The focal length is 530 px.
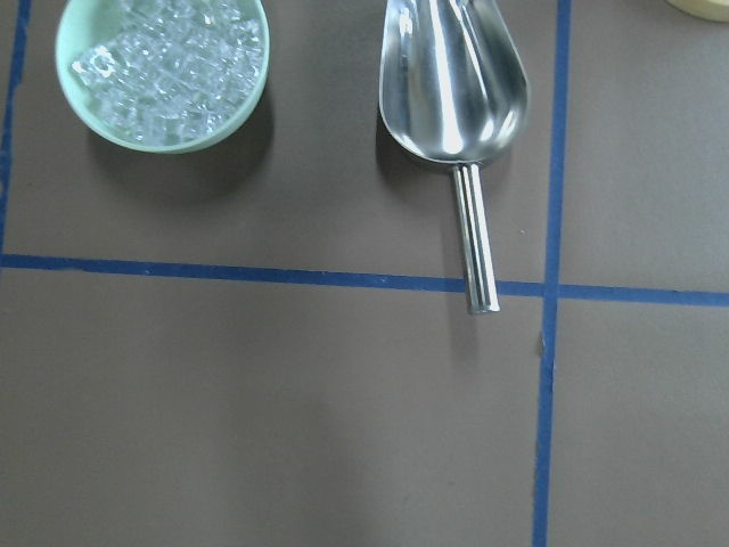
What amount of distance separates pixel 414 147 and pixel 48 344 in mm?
293

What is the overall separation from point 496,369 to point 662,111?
0.222 m

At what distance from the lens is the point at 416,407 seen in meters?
0.370

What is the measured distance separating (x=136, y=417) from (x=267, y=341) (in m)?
0.107

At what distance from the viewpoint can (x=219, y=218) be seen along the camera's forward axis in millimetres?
380

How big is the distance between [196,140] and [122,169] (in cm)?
9.3

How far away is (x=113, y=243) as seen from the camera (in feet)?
1.246

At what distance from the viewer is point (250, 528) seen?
36.6cm

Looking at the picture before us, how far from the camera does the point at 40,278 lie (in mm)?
379

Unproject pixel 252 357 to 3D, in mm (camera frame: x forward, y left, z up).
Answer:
(373, 81, -61)

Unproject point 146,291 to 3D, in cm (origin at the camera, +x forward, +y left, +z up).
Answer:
(37.7, 15.7, -1.4)

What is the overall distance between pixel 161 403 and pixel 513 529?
26.1 centimetres

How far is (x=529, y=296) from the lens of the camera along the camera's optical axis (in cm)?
37.3

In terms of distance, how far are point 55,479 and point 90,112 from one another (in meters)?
0.255

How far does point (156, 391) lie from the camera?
0.373 m

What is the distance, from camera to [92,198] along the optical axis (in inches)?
15.04

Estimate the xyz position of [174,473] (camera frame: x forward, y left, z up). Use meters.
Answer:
(0.369, 0.134, -0.142)

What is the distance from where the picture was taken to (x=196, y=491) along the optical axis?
0.368m
